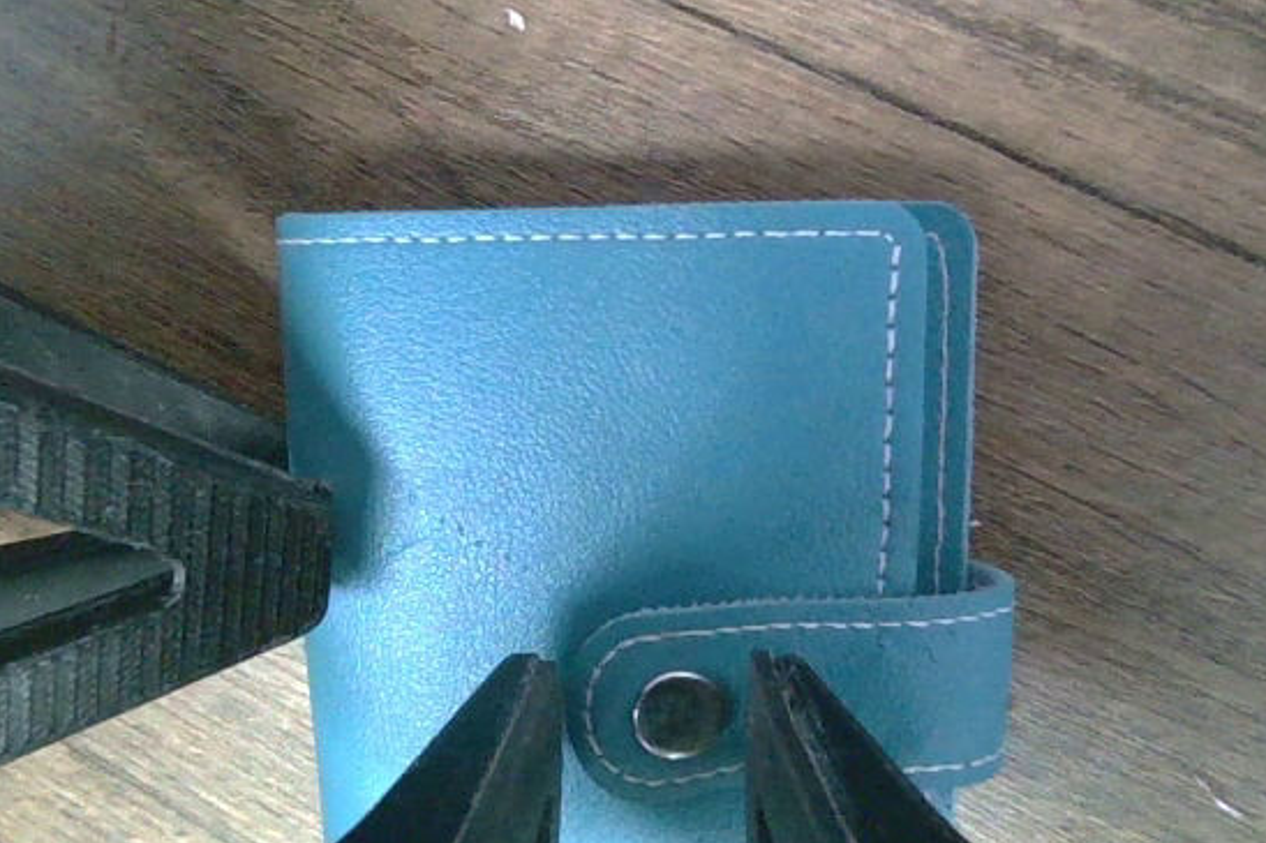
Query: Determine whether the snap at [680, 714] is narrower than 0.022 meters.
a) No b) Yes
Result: b
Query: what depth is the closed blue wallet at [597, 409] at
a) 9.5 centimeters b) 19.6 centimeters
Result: a
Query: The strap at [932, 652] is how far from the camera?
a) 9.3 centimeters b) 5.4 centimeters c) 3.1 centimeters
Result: a
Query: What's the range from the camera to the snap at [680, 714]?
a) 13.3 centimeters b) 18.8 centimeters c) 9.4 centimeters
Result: c
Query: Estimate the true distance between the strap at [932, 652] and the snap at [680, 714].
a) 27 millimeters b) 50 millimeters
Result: a
